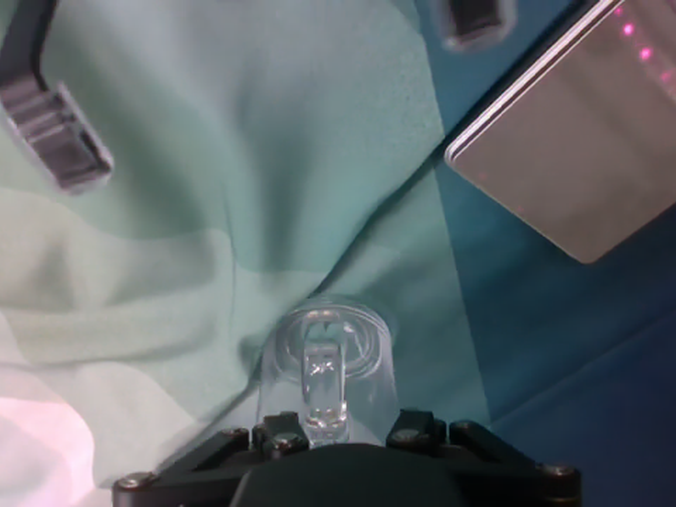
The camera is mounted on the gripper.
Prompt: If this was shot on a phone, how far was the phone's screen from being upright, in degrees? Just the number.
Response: 49

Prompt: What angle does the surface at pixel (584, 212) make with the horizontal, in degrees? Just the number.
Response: 2

